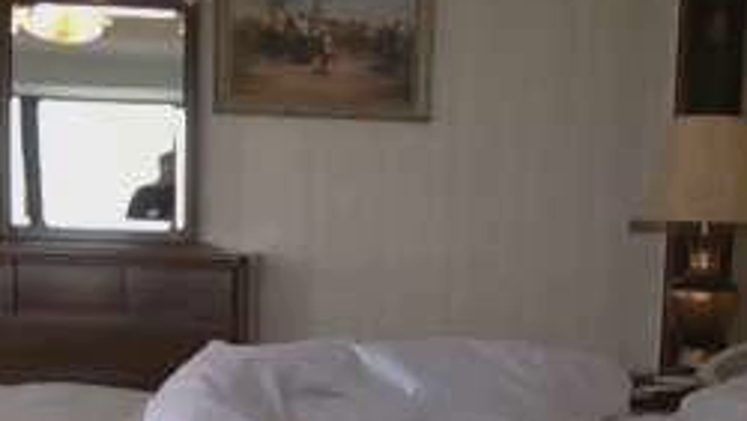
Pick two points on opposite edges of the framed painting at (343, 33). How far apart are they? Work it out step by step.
Actual span ≈ 78.1 cm
Edges: (218, 29), (433, 37)
Span in pixels = √((433 - 218)² + (37 - 29)²) = 215 px
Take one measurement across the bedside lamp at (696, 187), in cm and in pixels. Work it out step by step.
Actual span ≈ 52.6 cm
Edges: (675, 121), (734, 303)
Span in pixels = √((734 - 675)² + (303 - 121)²) = 191 px
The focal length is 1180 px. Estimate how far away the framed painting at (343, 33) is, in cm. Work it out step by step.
Distance = focal length × actual span / span in pixels = 1180 × 78.1 / 215 = 428.6 cm
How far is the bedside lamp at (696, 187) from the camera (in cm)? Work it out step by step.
Distance = focal length × actual span / span in pixels = 1180 × 52.6 / 191 = 325.0 cm
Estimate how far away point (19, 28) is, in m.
4.145
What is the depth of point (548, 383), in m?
1.854
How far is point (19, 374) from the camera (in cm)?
388.0
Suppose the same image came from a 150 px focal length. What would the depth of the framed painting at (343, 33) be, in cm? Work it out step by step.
Distance = focal length × actual span / span in pixels = 150 × 78.1 / 215 = 54.5 cm
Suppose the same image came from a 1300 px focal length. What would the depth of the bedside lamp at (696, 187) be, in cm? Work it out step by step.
Distance = focal length × actual span / span in pixels = 1300 × 52.6 / 191 = 358.0 cm
